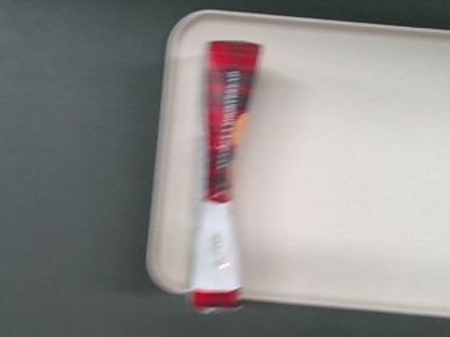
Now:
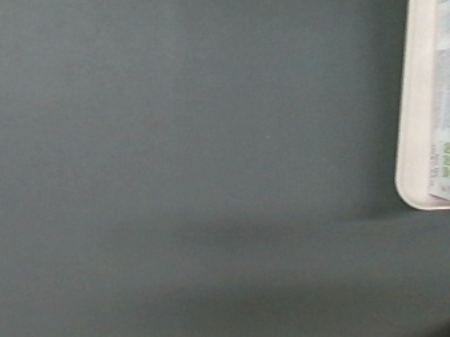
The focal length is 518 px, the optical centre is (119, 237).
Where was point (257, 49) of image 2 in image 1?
[17, 108]
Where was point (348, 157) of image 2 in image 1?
[104, 228]
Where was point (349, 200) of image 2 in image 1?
[104, 272]
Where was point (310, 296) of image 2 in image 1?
out of view
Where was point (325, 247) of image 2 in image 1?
[79, 315]
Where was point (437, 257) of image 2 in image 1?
out of view
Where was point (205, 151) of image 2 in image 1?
out of view
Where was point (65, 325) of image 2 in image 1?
out of view
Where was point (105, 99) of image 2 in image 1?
out of view
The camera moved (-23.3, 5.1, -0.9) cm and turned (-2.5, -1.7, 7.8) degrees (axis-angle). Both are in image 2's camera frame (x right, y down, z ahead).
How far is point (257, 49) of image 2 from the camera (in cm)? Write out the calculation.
Match in image 1: (17, 108)
Lens distortion: small
Without the rotation = (17, 108) rotated by (2.5, 1.7, -7.8) degrees = (14, 99)
Shift in x = 14 - 257 = -243 px
Pixels from centre = 14 - 119 = -105 px
Depth = (focal length · move right - pixels from centre · move ahead) / shift = (518 · (-23.3) - (-105) · (-0.9)) / (-243) = (-12069.4 - 94.5) / (-243) = -12163.9 / (-243) = 50.1 cm
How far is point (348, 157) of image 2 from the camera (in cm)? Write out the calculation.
Match in image 1: (104, 228)
Lens distortion: small
Without the rotation = (104, 228) rotated by (2.5, 1.7, -7.8) degrees = (117, 207)
Shift in x = 117 - 348 = -231 px
Pixels from centre = 117 - 119 = -2 px
Depth = (focal length · move right - pixels from centre · move ahead) / shift = (518 · (-23.3) - (-2) · (-0.9)) / (-231) = (-12069.4 - 1.8) / (-231) = -12071.2 / (-231) = 52.3 cm
